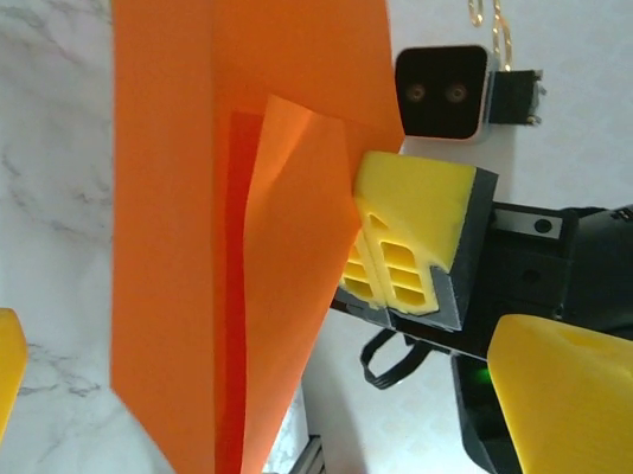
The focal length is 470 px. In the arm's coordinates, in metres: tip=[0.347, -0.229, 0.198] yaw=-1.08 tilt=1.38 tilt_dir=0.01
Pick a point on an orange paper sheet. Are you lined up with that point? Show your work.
Orange paper sheet: pixel (255, 96)
Going straight down, the gripper lands at: (232, 339)
Gap right in the image ≈ -0.017 m (as if seen from straight overhead; perspective puts the point's pixel right of the landing spot)
Gap up in the image ≈ 0.048 m
Image right, in the arm's axes = (cos(yaw), sin(yaw)) = (cos(-1.08), sin(-1.08)) = (0.471, -0.882)
Image up, in the arm's axes = (-sin(yaw), cos(yaw)) = (0.882, 0.471)
Move = gap right × image right + gap up × image up = -0.017 × (0.471, -0.882) + 0.048 × (0.882, 0.471) = (0.034, 0.038) m
Target = tip + move = (0.347, -0.229) + (0.034, 0.038) = (0.381, -0.191) m
Distance to move = √(0.034² + 0.038²) = 0.051 m
Lined up (within 0.02 m)? 0.051 ≥ 0.02, so no
